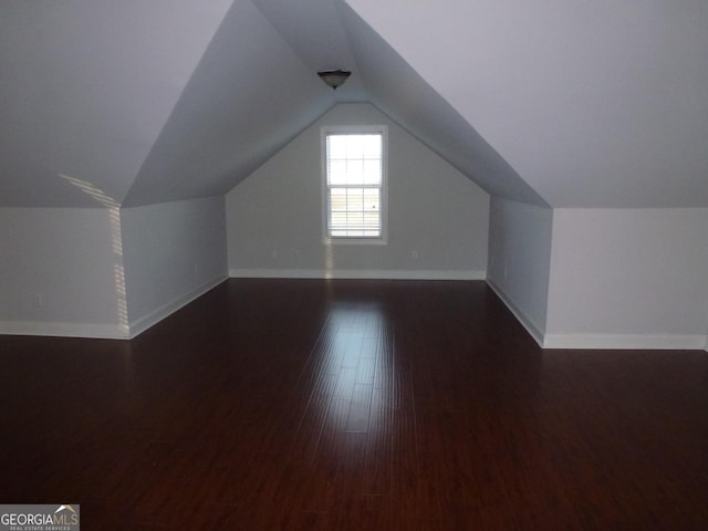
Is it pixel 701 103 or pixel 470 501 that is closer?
pixel 470 501

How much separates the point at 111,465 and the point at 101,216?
247 centimetres

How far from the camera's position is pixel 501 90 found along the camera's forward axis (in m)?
2.88

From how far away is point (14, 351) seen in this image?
167 inches

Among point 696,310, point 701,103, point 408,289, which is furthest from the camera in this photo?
point 408,289

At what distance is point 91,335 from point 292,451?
276 cm

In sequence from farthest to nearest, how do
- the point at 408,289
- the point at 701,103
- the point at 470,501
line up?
the point at 408,289, the point at 701,103, the point at 470,501

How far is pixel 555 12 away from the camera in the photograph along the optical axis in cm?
243

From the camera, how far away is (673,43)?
2.49 metres

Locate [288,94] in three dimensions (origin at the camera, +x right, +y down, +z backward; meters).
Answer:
(-0.62, -1.60, -4.80)

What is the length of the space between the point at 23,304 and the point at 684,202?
5.67 meters

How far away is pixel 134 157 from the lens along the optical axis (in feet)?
11.9

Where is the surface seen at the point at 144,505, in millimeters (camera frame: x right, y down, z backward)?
(-946, 1081, -2307)

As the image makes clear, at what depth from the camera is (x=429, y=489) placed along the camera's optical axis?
94.8 inches

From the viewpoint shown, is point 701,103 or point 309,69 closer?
point 701,103

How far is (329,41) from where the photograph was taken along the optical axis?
3695 millimetres

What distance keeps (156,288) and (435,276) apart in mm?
3694

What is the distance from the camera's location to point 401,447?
9.09 feet

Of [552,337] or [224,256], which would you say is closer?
[552,337]

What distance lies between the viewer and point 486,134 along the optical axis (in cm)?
325

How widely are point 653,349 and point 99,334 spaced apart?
4.78 m

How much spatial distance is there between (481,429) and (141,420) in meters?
2.03

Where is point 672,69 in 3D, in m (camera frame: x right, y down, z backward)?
(1.63, -1.01, -2.62)
